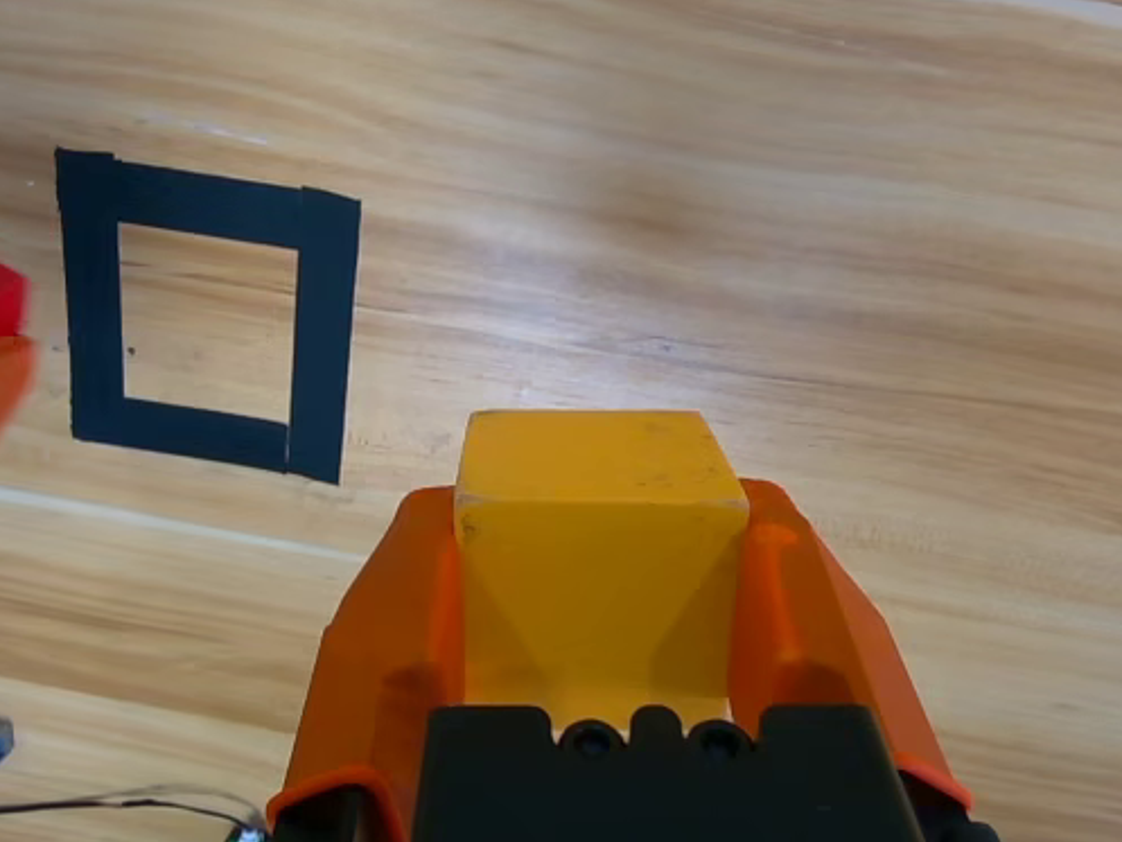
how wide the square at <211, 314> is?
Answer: Roughly 0.102 meters.
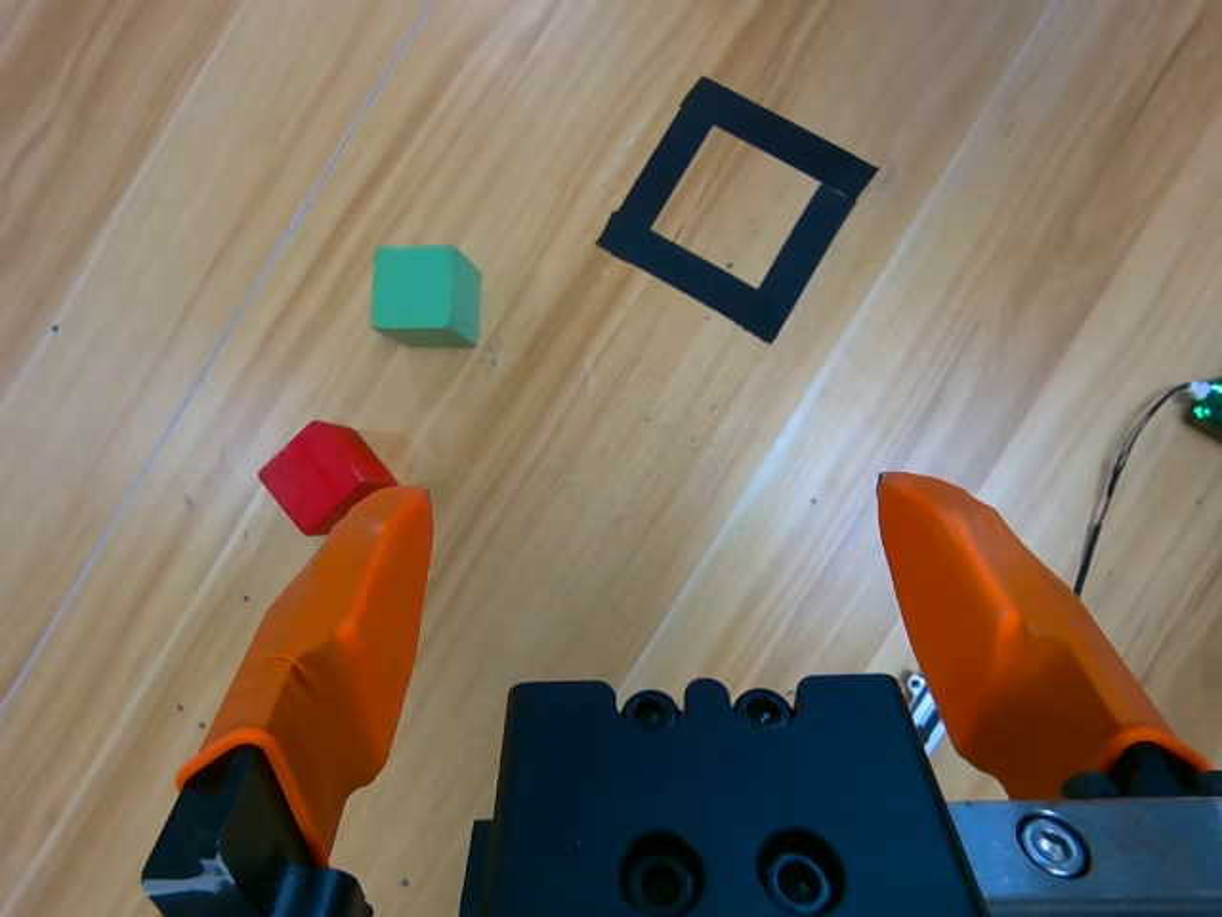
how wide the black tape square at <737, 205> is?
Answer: Roughly 0.101 meters.
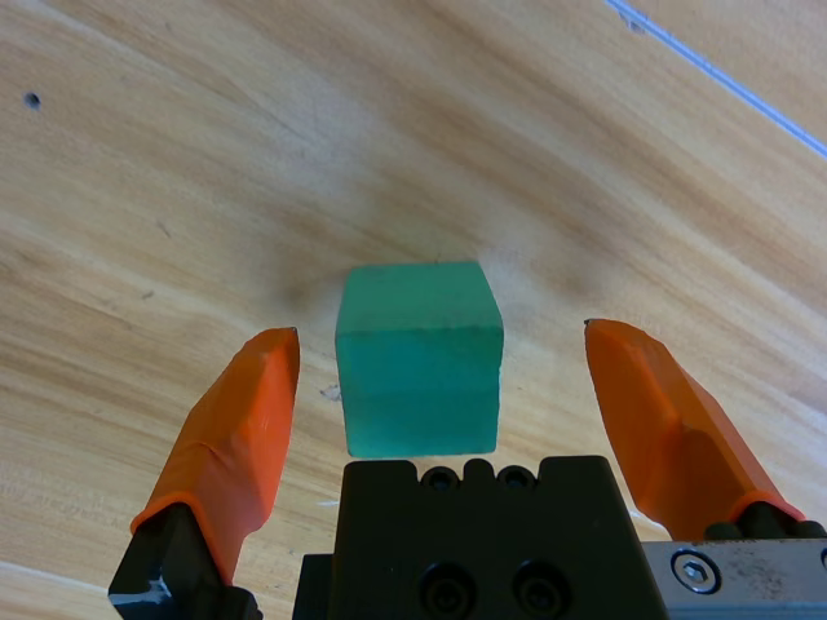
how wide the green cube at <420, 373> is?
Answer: Roughly 0.040 meters.
